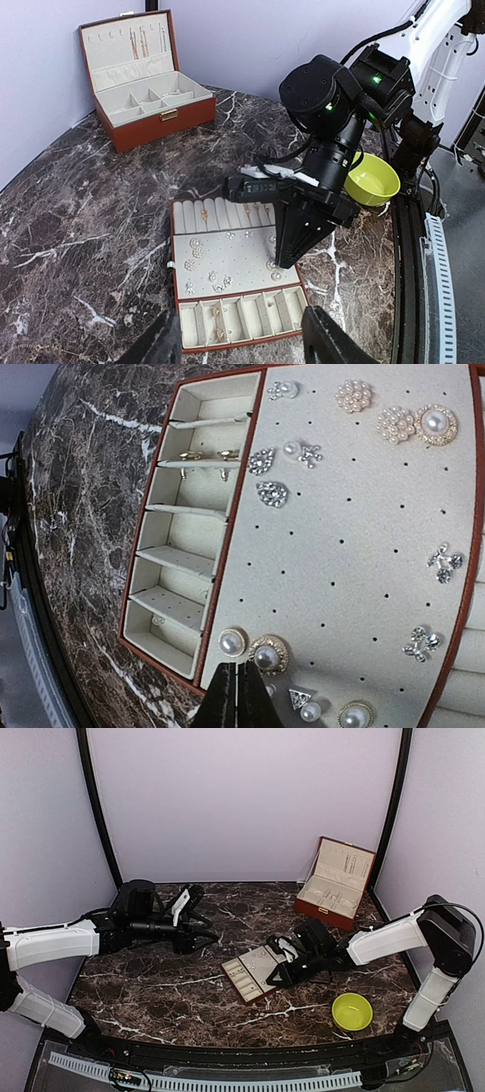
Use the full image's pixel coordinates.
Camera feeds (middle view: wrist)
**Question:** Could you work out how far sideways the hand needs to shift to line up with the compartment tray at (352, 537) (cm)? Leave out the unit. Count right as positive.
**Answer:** 3.8

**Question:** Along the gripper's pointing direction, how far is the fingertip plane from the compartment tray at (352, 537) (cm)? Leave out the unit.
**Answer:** 1.7

